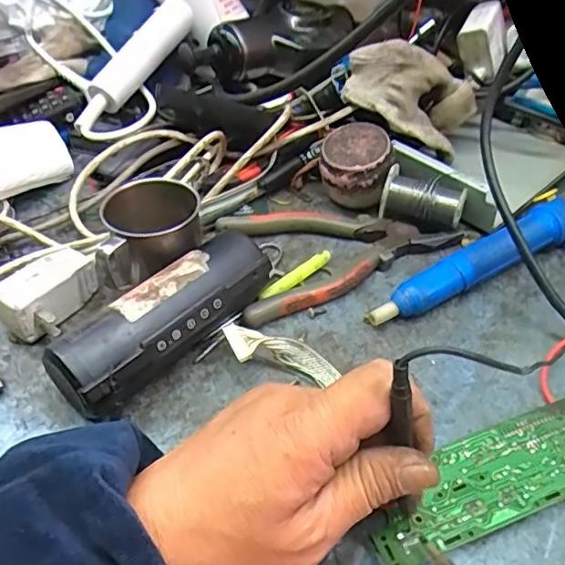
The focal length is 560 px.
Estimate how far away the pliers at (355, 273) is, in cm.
44.2
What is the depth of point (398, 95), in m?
0.470
